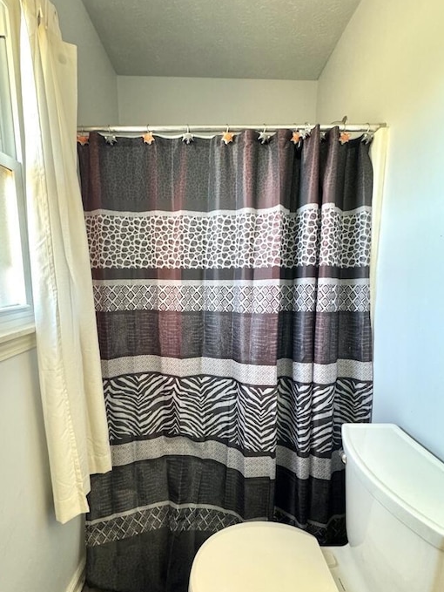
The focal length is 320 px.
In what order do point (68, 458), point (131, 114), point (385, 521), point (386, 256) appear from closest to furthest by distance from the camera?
point (385, 521)
point (68, 458)
point (386, 256)
point (131, 114)

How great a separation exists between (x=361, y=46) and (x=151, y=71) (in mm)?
1203

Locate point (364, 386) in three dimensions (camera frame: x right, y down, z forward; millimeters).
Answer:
(580, 376, 1294)

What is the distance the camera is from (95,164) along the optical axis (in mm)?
1291

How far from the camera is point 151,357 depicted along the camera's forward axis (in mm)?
1342

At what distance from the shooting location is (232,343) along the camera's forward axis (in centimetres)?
134

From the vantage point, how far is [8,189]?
39.6 inches

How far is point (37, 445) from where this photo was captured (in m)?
1.00

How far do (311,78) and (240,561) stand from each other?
2.51 m

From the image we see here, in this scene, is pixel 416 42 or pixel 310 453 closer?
pixel 416 42

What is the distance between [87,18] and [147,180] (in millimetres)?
902

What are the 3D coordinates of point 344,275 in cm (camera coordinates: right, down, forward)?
(49, -8, 130)

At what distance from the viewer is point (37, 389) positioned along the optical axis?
1.02 metres

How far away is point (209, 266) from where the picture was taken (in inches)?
52.3

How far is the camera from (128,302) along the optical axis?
131 cm

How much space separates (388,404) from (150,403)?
94 centimetres

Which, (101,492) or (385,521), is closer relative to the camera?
(385,521)

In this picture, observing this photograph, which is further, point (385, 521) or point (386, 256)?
point (386, 256)

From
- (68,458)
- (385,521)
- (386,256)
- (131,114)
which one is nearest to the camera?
(385,521)

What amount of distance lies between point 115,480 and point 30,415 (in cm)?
55

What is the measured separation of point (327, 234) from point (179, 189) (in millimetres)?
608

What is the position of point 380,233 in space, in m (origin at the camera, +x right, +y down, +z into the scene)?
(0.61, -0.23, 1.27)

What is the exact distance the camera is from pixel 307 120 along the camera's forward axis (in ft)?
7.21
